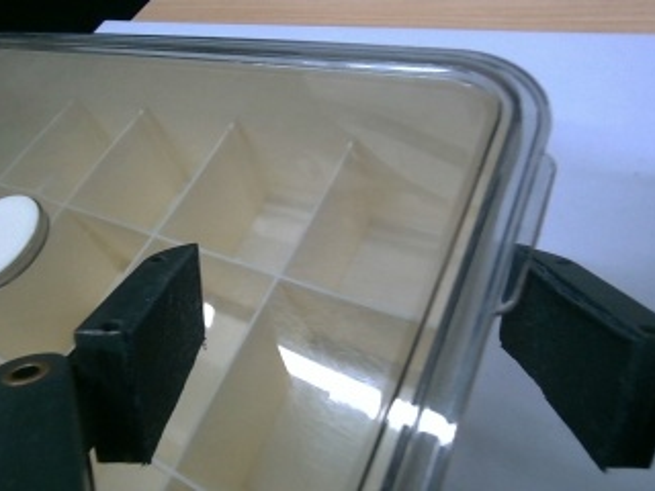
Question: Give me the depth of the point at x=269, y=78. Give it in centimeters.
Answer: 16.6 cm

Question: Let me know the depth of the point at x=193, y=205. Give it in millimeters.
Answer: 182 mm

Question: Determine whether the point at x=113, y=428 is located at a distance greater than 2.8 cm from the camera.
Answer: yes

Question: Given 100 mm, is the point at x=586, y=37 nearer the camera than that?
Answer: no

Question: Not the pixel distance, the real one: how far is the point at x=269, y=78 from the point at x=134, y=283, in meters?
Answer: 0.112 m

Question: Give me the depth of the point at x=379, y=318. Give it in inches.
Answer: 5.2 in

